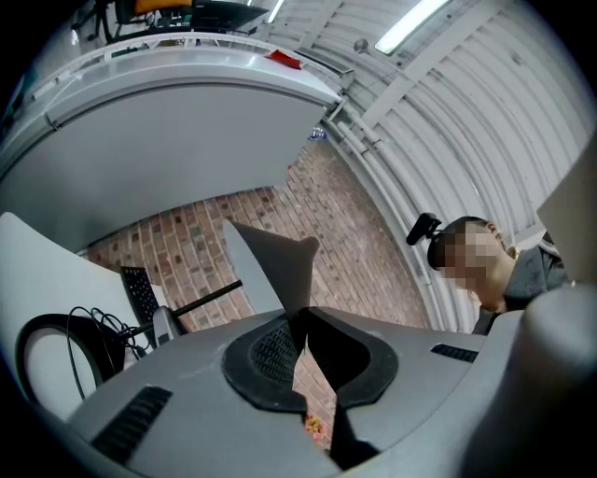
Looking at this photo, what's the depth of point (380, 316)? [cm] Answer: 85.9 centimeters
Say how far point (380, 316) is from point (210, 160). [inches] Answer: 50.8 inches
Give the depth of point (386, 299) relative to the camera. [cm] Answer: 94.8 centimeters
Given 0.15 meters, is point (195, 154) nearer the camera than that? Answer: nope
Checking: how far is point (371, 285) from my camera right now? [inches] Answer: 36.4 inches
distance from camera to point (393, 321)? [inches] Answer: 35.4 inches
